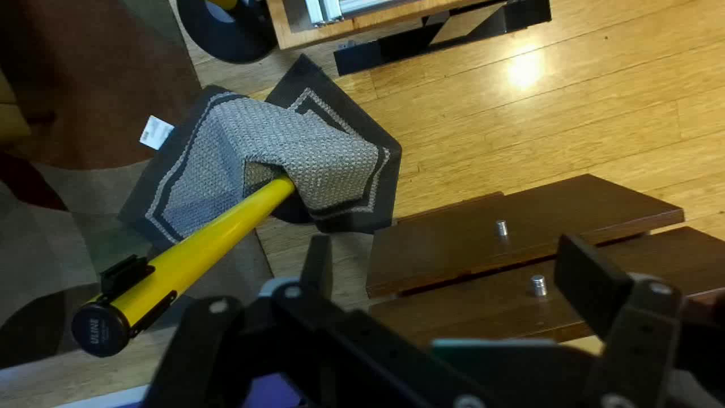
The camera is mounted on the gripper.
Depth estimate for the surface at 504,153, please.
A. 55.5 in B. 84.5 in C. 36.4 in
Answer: A
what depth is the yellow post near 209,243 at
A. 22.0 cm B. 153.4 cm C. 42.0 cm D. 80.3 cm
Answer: D
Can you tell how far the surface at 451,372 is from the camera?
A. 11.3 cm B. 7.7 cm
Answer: B
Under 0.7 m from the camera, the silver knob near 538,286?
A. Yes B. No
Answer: A
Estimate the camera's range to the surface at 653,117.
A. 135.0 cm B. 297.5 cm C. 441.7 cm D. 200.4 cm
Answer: A
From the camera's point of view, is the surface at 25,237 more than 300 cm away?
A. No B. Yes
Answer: A
